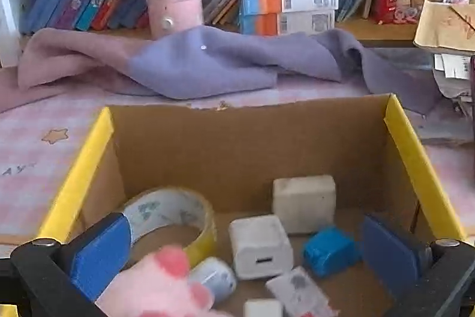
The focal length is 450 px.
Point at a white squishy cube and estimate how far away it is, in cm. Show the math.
Position in the image: (303, 202)
Endpoints: (272, 207), (335, 203)
Span in pixels = sqrt((335 - 272)^2 + (207 - 203)^2) = 63 px
True span: about 5.3 cm
Depth = focal length * true span / span in pixels = 450 * 5.3 / 63 = 37.9 cm
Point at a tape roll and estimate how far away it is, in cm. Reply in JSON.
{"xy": [160, 207], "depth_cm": 38.5}
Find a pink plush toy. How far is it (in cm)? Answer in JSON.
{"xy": [150, 299], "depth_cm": 22.9}
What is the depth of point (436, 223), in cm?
24.3
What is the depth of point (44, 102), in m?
0.626
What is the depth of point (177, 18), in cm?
65.5
